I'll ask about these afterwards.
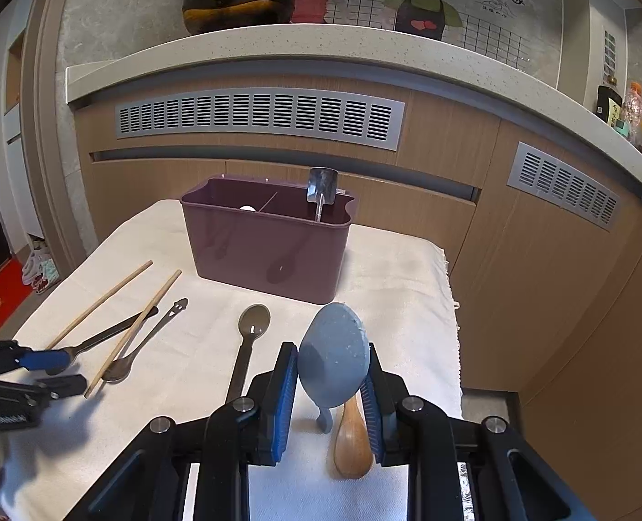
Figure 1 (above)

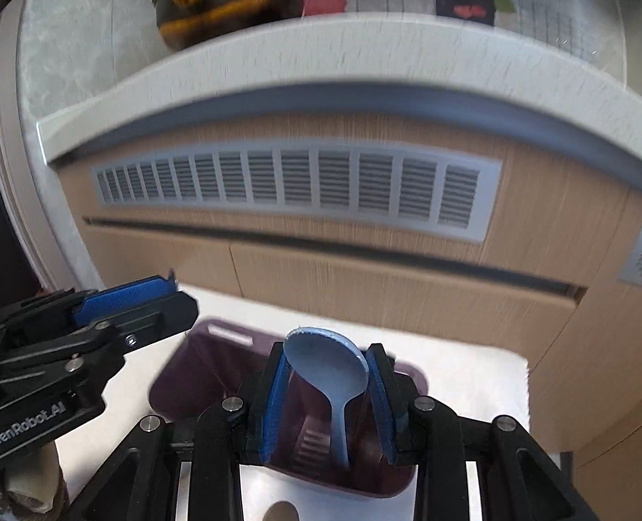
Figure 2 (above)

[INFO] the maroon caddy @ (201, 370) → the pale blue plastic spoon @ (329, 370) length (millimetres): 157
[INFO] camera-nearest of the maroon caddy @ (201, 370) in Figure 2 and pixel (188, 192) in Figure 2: maroon caddy @ (201, 370) in Figure 2
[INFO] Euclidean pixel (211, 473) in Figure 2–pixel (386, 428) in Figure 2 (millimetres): 53
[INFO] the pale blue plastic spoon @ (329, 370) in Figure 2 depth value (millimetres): 102
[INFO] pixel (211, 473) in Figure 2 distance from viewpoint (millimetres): 47
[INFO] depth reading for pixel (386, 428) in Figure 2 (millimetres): 73
